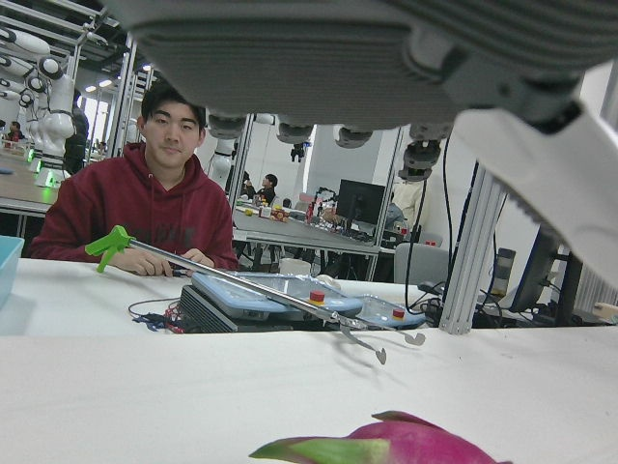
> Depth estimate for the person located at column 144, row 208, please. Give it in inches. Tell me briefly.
The distance between the lens and the person located at column 144, row 208 is 52 in.
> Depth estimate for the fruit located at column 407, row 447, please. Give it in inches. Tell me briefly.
The distance between the lens and the fruit located at column 407, row 447 is 9 in.
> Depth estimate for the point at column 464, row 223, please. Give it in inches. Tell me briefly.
The distance between the lens and the point at column 464, row 223 is 35 in.
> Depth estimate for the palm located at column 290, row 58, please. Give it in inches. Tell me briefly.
The distance between the lens and the palm located at column 290, row 58 is 3 in.
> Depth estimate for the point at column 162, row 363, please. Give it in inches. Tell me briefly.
The distance between the lens and the point at column 162, row 363 is 20 in.
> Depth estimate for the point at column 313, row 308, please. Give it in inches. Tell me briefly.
The distance between the lens and the point at column 313, row 308 is 29 in.
